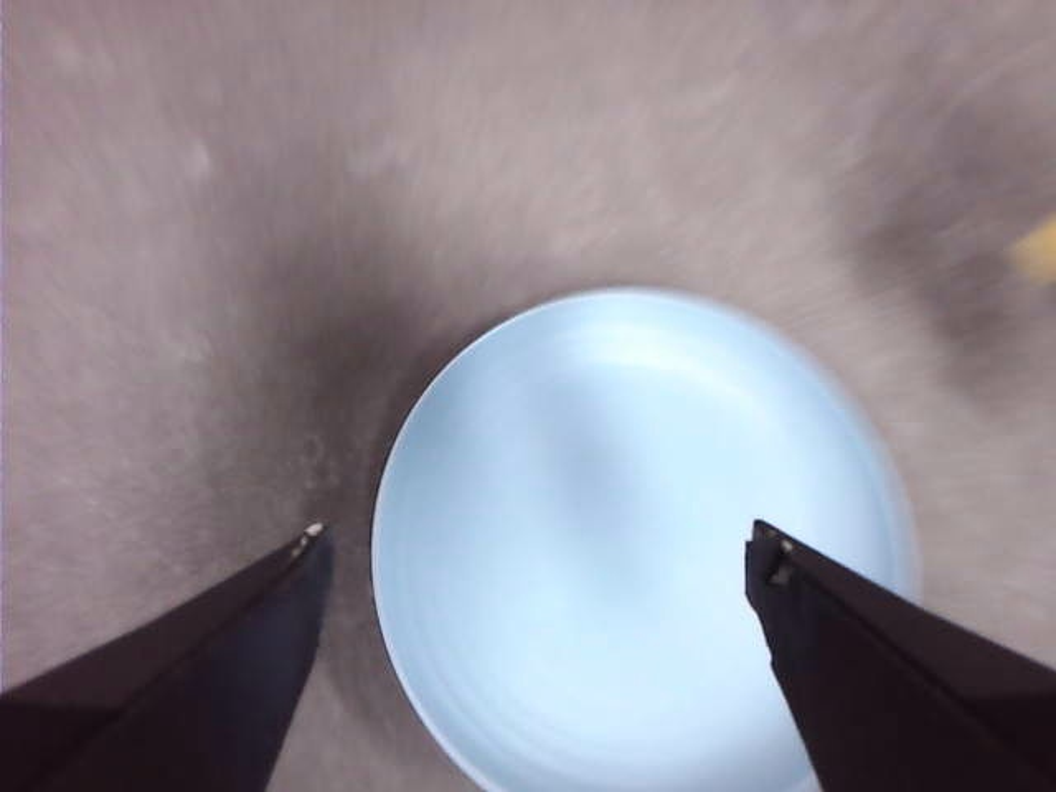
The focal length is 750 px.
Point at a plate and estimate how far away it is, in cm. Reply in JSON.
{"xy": [636, 546], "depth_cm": 28.6}
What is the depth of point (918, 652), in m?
0.09
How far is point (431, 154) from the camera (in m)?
0.34
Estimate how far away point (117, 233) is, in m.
0.30
